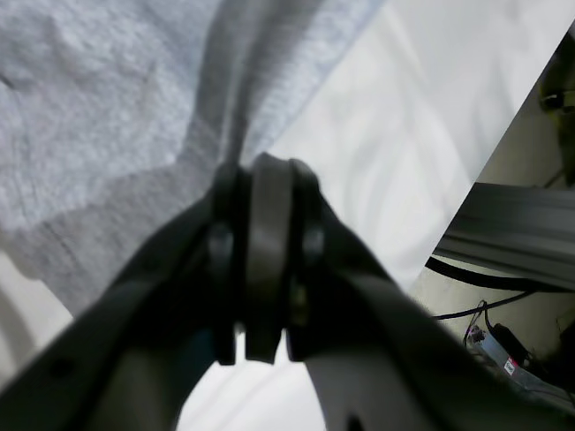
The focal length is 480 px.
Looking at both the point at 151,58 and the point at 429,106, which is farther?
the point at 429,106

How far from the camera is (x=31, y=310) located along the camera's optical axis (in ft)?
0.753

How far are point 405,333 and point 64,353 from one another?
0.049m

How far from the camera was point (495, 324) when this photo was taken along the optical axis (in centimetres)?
179.4

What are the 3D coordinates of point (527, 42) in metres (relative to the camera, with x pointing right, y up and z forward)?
(0.195, 0.141, 0.404)

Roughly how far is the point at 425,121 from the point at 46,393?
337 millimetres

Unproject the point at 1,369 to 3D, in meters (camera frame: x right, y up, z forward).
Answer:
(-0.142, -0.077, 0.229)

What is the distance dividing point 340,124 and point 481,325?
1.659 metres

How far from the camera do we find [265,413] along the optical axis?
33.0 centimetres

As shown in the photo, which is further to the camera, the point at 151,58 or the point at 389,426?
the point at 151,58

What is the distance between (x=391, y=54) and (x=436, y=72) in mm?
45

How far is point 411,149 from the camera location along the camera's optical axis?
353mm

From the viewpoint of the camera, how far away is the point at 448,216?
0.388 meters

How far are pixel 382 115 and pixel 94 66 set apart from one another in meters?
0.192

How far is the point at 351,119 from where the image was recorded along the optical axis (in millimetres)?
319

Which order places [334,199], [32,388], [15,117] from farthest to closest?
[334,199] > [15,117] > [32,388]

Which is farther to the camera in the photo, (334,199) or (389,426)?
(334,199)

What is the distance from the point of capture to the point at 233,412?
31.5 centimetres

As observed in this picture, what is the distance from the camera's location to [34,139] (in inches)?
8.50

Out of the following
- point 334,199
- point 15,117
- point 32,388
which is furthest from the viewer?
point 334,199

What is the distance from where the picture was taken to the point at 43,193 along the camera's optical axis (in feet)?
0.720

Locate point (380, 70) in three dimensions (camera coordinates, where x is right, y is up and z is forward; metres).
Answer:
(0.061, 0.096, 0.324)

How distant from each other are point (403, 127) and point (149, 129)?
0.186m
